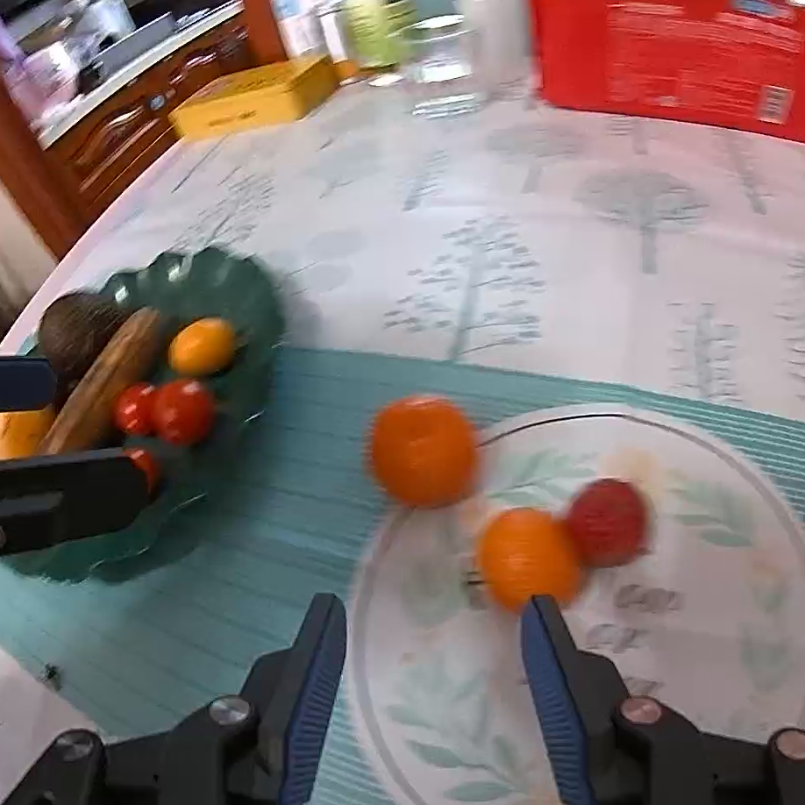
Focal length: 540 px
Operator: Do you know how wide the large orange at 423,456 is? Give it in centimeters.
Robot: Around 4.3 cm, I'd say.
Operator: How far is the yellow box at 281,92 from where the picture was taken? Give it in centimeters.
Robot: Roughly 44.9 cm.
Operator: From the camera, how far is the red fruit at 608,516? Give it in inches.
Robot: 7.4 in from the camera.
